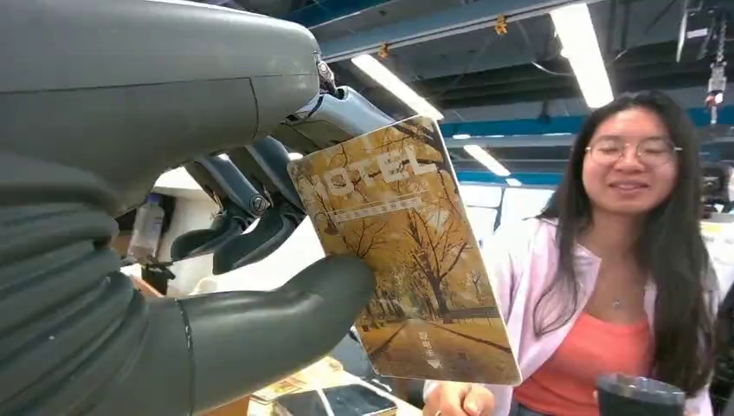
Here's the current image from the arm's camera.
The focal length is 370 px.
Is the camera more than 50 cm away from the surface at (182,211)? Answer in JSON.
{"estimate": true}
